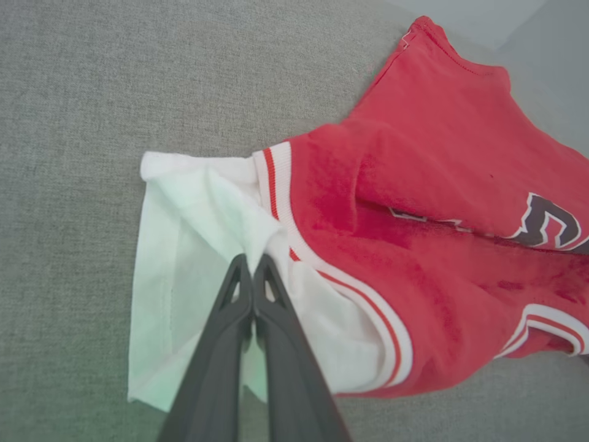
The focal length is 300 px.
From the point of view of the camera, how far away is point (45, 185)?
11.4 centimetres

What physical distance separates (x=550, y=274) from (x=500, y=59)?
0.874 feet

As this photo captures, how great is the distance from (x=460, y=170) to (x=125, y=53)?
0.702 feet

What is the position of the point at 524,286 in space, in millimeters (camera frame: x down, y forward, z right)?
(40, 199, 141)

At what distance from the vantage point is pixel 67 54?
0.460 feet

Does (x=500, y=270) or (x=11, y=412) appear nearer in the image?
(x=11, y=412)

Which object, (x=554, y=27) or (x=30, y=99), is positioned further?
(x=554, y=27)

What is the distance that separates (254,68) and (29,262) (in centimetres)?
16.1

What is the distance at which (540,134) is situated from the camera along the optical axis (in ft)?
0.90

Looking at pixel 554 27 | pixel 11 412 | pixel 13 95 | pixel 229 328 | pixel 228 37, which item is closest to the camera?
pixel 229 328

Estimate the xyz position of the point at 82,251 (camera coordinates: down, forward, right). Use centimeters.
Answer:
(1.3, 11.3, -8.6)

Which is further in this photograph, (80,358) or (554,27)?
(554,27)

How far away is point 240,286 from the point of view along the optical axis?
0.08 m

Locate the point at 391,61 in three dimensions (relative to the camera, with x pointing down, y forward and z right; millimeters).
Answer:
(-125, 240, 76)

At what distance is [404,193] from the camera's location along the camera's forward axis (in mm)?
157

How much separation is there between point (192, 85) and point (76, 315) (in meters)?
0.13

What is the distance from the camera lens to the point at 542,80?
386 mm

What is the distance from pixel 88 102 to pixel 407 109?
7.87 inches

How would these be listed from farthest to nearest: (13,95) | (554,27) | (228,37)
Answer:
1. (554,27)
2. (228,37)
3. (13,95)

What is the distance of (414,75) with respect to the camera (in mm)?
242

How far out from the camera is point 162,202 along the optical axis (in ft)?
0.43

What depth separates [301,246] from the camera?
130 millimetres

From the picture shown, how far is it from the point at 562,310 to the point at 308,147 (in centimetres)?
18.4
